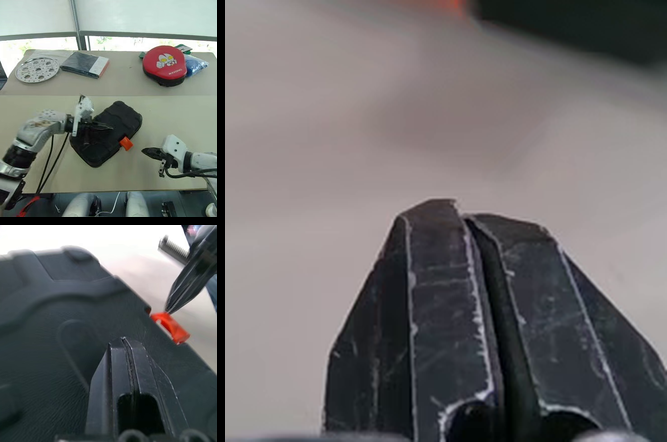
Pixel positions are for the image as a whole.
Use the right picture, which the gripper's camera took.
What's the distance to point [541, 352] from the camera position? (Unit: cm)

Roughly 6.8 centimeters from the viewpoint.

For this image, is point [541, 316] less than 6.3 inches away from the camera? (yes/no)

Yes

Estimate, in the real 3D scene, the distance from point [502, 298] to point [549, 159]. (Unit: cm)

Around 8.0 centimeters.

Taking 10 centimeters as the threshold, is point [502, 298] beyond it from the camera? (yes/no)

No

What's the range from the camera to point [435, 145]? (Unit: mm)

Its depth is about 150 millimeters.

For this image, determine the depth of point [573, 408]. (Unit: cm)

The camera is 6.3 centimeters from point [573, 408].

